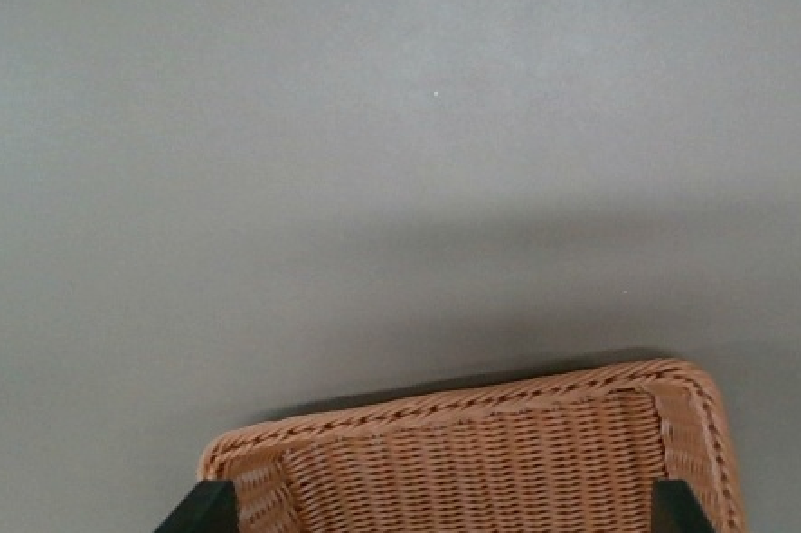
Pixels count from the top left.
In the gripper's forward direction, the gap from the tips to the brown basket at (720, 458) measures 10.5 in.
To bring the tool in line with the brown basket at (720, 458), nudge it right.
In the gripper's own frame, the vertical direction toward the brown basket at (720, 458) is down.
